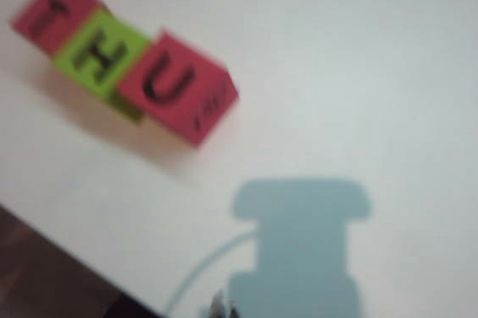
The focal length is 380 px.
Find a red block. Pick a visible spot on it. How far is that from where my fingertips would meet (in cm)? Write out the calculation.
Where the fingertips would meet: at (226, 316), depth: about 9.6 cm
Red block: at (174, 83), depth: about 22.9 cm
Ahead = object depth - fingertip depth = 22.9 - 9.6 = 13.3 cm
Right of the fingertips: about -4.4 cm
Down from the fingertips: about -8.7 cm
Total distance = sqrt(ahead^2 + right^2 + down^2) = sqrt(13.3^2 + (-4.4)^2 + (-8.7)^2) = 16.5 cm
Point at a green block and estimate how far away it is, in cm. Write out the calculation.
Location: (100, 52)
Opposite edges: (92, 93), (136, 30)
Size in pixels = sqrt((136 - 92)^2 + (93 - 30)^2) = 77 px
True size: about 4.9 cm
Depth = focal length * true size / size in pixels = 380 * 4.9 / 77 = 24.2 cm
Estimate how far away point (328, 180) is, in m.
0.25
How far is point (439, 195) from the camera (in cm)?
23.9
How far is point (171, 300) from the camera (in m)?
0.24
